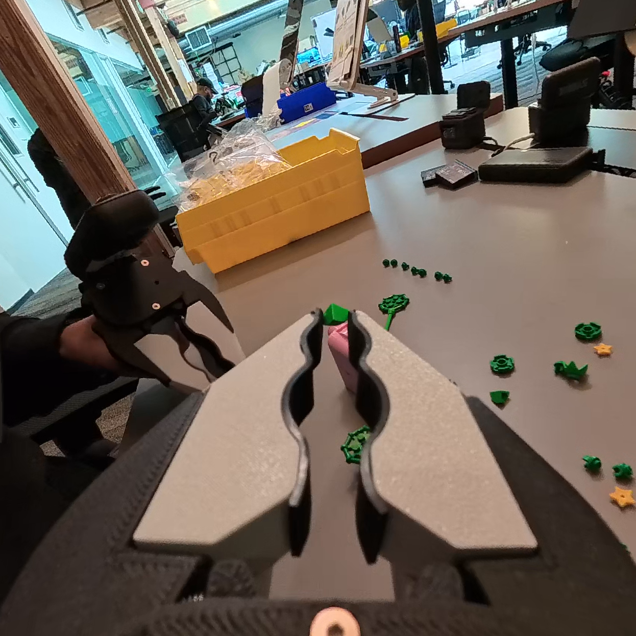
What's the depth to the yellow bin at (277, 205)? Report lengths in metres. Roughly 0.62 meters.
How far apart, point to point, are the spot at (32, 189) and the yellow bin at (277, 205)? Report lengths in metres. Roughly 5.37 meters.
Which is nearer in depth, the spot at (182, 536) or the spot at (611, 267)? The spot at (182, 536).
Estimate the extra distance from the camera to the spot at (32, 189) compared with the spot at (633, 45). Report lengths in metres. Roughly 4.49 meters.
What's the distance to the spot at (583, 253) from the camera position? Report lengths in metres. Roughly 0.36 meters.
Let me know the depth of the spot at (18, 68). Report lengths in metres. Roughly 1.67 meters.
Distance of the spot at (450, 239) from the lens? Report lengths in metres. Roughly 0.47 meters.
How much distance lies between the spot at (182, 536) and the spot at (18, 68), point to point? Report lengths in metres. Roughly 2.15 meters.
